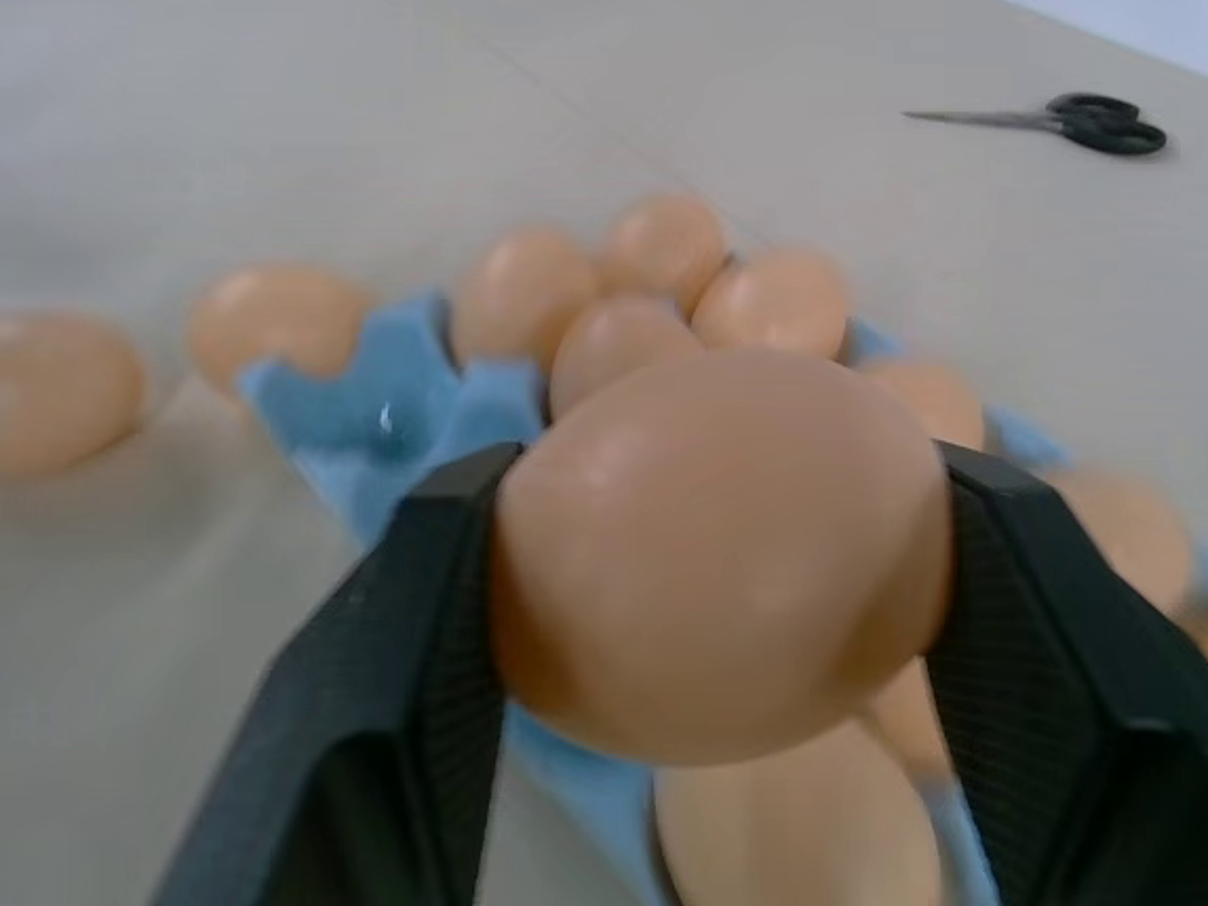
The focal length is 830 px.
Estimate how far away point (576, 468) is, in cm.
8.0
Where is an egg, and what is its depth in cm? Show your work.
Location: (72, 378)
Opposite edges: (72, 312), (72, 464)
Span in the image = 464 - 312 = 152 px
Actual span ≈ 3.9 cm
Depth = focal length · actual span / span in the image = 830 · 3.9 / 152 = 21.3 cm
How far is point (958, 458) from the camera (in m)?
0.09
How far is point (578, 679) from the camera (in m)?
0.08
